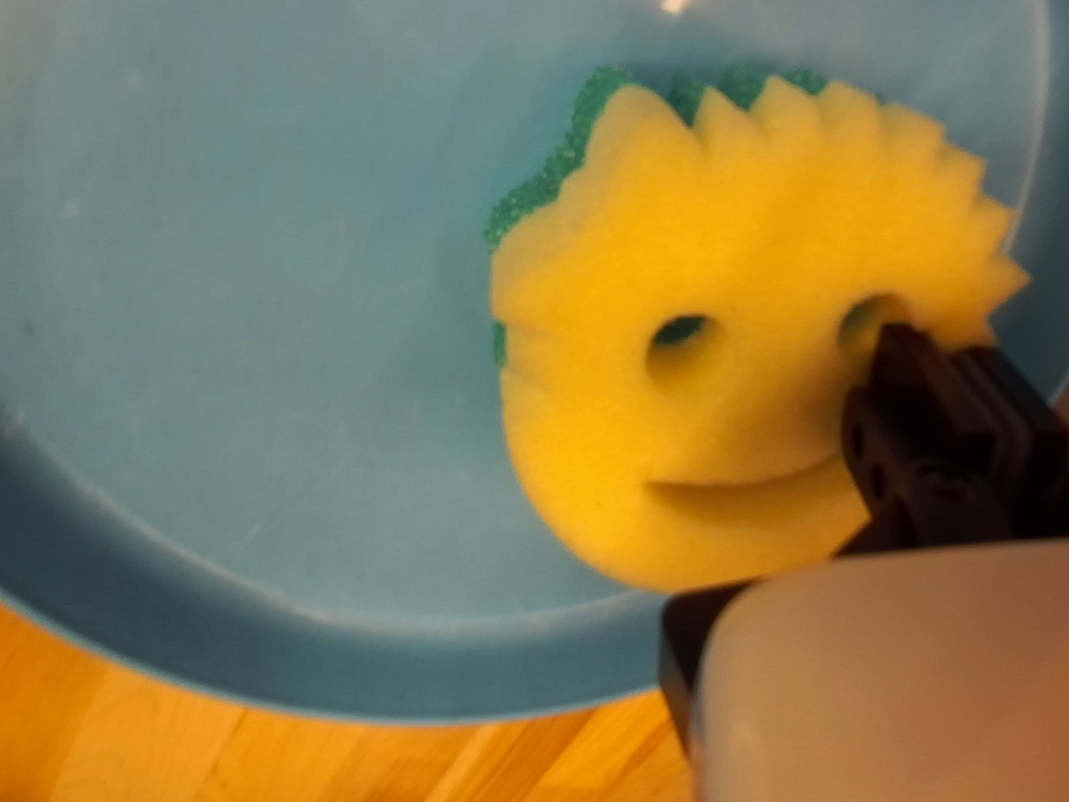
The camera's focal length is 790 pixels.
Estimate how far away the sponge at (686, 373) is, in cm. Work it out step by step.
True size ≈ 9.7 cm
Opposite edges: (567, 546), (876, 100)
Apparent size = √((876 - 567)² + (546 - 100)²) = 543 px
Distance = focal length · true size / apparent size = 790 · 9.7 / 543 = 14.1 cm
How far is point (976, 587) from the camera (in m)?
0.075
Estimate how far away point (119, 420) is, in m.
0.157
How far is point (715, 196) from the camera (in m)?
0.125
